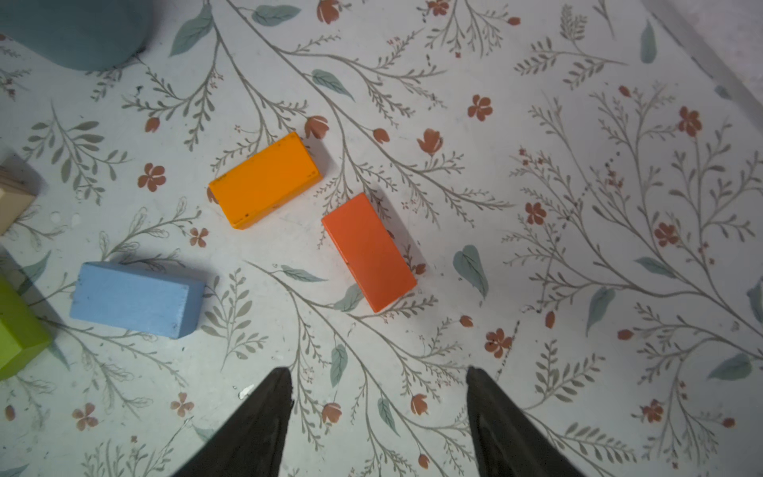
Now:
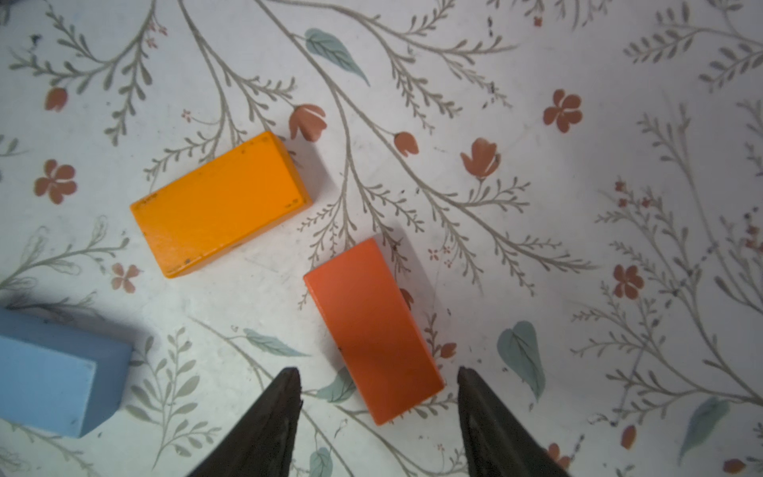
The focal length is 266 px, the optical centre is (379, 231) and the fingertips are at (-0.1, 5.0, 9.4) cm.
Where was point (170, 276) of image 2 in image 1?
[235, 227]
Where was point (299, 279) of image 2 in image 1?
[317, 226]
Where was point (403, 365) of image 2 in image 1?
[388, 270]
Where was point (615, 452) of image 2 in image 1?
[542, 331]
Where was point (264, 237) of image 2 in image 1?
[291, 203]
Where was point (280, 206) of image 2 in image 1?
[304, 176]
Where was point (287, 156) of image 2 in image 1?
[305, 147]
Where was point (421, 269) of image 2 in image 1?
[397, 216]
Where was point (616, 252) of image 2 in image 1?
[525, 194]
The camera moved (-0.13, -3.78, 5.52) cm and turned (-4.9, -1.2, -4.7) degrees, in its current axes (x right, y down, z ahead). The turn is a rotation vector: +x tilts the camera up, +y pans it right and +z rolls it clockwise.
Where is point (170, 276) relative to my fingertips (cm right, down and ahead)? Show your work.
Same point in image 1: (235, 227)
Lens distortion: small
With the camera's turn undone = (235, 227) rotated by (4.9, 1.2, 4.7) degrees = (243, 193)
Parallax in y = 193 - 276 = -83 px
Pixels from centre = 193 - 231 = -38 px
Depth = (focal length · move down - pixels from centre · move ahead) / parallax = (266 · (-3.78) - (-38) · 5.52) / (-83) = (-1005.48 - (-209.76)) / (-83) = -795.72 / (-83) = 9.6 cm
Right of the camera = (x - centre x) · depth / focal length = (170 - 379) · 9.6 / 266 = -7.5 cm
Down from the camera = (y - centre y) · depth / focal length = (276 - 231) · 9.6 / 266 = 1.6 cm
Offset = (right, down, depth) - fingertips = (-7.5, 1.6, 9.6) - (-0.1, 5.0, 9.4) = (-7.4, -3.4, 0.2) cm
If I closed now, would that point be between the fingertips? no
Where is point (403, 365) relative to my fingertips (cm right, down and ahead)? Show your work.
Same point in image 1: (388, 270)
Lens distortion: small
With the camera's turn undone = (388, 270) rotated by (4.9, 1.2, 4.7) degrees = (391, 248)
Parallax in y = 248 - 365 = -117 px
Pixels from centre = 248 - 231 = 17 px
Depth = (focal length · move down - pixels from centre · move ahead) / parallax = (266 · (-3.78) - 17 · 5.52) / (-117) = (-1005.48 - 93.84) / (-117) = -1099.32 / (-117) = 9.4 cm
Right of the camera ≈ 0.8 cm
Down from the camera ≈ 4.4 cm
Offset = (right, down, depth) - fingertips = (0.8, 4.4, 9.4) - (-0.1, 5.0, 9.4) = (0.9, -0.6, 0.0) cm
If I closed now, would that point be between the fingertips? yes
